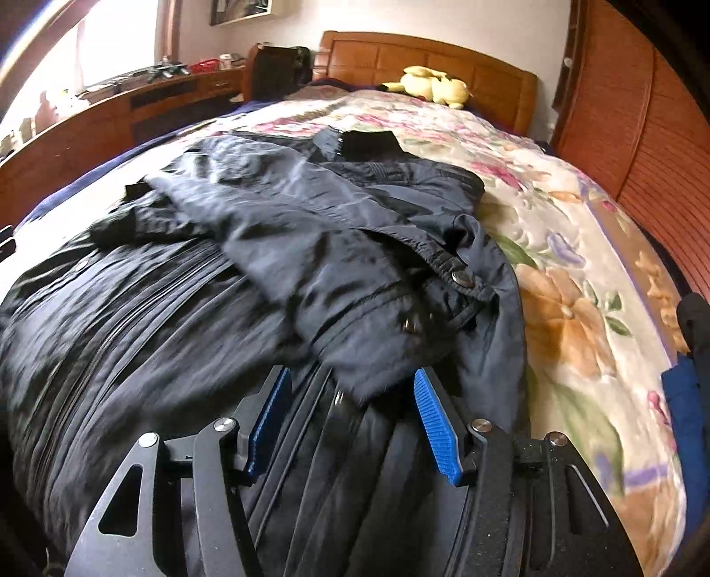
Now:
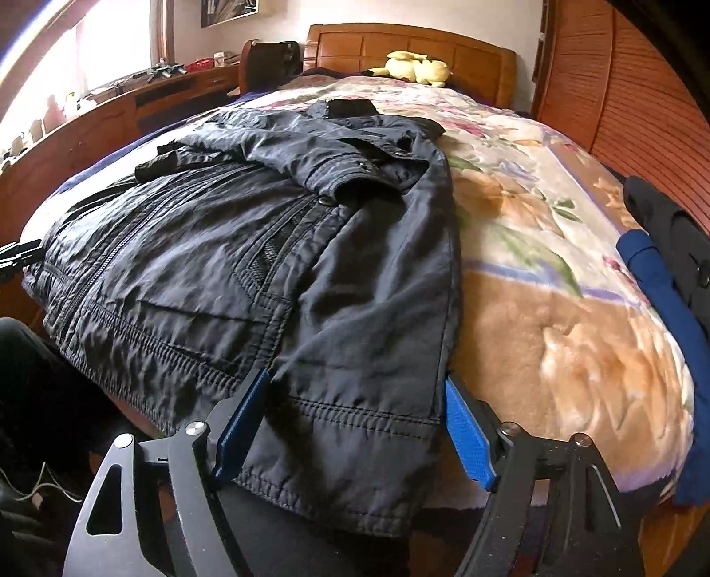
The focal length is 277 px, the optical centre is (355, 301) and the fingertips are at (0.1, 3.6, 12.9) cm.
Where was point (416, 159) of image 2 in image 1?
[484, 297]
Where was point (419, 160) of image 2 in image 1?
[488, 301]
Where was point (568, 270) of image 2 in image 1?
[620, 455]
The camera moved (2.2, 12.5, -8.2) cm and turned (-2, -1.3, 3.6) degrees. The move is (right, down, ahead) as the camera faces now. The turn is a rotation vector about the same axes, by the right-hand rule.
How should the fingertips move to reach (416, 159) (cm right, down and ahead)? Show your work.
In image 1: (484, 297)
Lens distortion: too large to triangulate
Depth by eye ≈ 24.9 cm
Right of the camera ≈ 6.1 cm
Down from the camera ≈ -14.5 cm
From the fingertips = (right, down, depth) - fingertips = (6.1, -14.5, 24.9) - (0.1, 3.6, 12.9) = (6.0, -18.1, 12.0) cm
Between the fingers? no
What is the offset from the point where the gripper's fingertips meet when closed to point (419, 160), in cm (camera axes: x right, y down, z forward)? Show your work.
In image 1: (488, 301)
Lens distortion: too large to triangulate
Depth by eye ≈ 24.8 cm
Right of the camera ≈ 6.4 cm
Down from the camera ≈ -14.2 cm
From the fingertips = (right, down, depth) - fingertips = (6.4, -14.2, 24.8) - (0.1, 3.6, 12.9) = (6.3, -17.8, 11.9) cm
Between the fingers? no
